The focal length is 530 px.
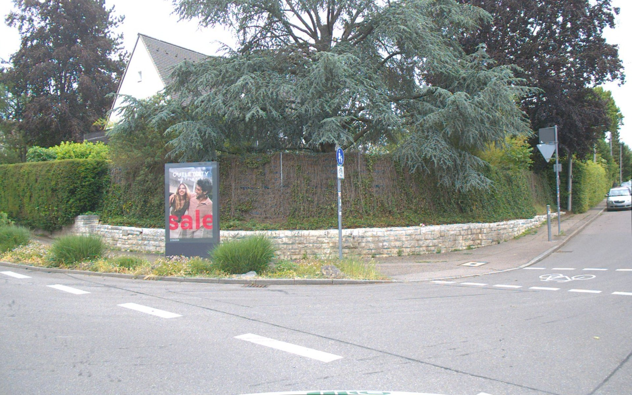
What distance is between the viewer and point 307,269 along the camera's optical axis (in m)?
11.8

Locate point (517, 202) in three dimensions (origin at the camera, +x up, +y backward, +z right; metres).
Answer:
(-0.38, -25.13, 9.31)

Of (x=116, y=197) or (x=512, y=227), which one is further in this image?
(x=512, y=227)

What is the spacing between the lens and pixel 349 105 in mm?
15179

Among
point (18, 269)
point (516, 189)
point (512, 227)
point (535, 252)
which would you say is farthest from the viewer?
point (516, 189)

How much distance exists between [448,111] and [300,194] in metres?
5.25

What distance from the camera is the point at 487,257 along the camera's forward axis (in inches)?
597

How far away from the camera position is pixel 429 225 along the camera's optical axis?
1705 cm

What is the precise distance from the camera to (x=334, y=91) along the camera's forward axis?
1534 centimetres

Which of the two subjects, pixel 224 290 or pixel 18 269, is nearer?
pixel 224 290

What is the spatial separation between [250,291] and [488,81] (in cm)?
1223

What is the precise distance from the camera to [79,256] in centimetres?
1284

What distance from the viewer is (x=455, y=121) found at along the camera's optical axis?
1658 centimetres

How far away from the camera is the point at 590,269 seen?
1221 cm

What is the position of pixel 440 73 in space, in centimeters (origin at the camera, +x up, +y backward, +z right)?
(423, -1957, 440)

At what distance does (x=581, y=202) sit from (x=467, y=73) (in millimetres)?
21071

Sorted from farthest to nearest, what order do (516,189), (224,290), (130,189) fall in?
(516,189) > (130,189) > (224,290)

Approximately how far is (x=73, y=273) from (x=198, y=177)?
140 inches

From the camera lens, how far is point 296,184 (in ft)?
56.0

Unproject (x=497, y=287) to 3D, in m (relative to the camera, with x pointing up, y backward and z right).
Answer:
(-1.67, -9.99, 3.32)

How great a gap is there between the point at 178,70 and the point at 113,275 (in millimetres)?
6882

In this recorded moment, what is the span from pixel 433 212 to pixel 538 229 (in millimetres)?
8527

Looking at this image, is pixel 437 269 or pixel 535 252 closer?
pixel 437 269
